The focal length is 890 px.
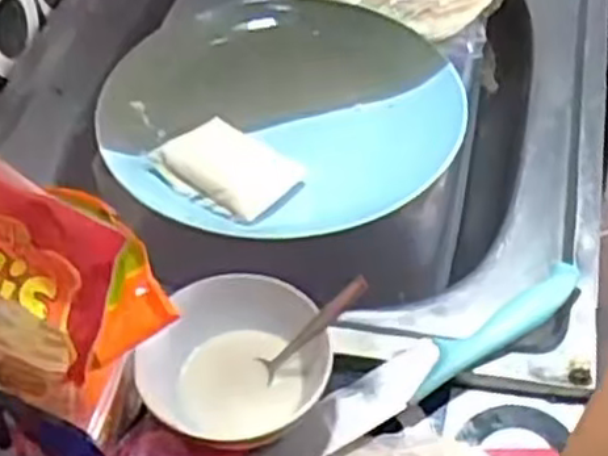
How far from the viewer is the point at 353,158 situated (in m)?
0.656

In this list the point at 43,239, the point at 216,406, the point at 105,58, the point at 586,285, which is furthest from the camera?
the point at 105,58

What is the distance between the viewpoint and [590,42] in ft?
3.017

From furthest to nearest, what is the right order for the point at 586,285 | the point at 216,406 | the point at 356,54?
the point at 356,54 → the point at 586,285 → the point at 216,406

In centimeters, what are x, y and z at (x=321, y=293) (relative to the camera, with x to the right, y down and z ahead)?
(1.3, 4.9, 66.5)

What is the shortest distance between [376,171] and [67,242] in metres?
0.270

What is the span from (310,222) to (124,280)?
14.3 cm

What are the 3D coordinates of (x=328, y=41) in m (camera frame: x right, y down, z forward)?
(0.021, -0.148, 0.718)

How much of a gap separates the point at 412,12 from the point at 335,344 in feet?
0.992

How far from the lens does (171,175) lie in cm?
63.7

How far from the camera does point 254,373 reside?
0.582m

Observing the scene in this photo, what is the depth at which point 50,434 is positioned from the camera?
1.503 feet

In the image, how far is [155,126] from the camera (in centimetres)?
67.9

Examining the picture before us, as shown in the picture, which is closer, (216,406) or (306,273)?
(216,406)

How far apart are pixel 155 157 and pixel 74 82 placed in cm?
18.9

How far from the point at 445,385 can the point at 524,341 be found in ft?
0.216

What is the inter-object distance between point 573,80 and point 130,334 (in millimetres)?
606

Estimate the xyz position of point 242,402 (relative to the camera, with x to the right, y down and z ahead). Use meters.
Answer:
(-0.038, 0.109, 0.557)

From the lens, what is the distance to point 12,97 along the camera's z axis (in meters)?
0.744

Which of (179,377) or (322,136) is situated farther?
(322,136)

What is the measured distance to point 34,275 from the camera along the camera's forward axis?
440mm

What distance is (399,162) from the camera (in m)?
0.644

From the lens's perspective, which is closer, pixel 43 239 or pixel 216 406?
pixel 43 239
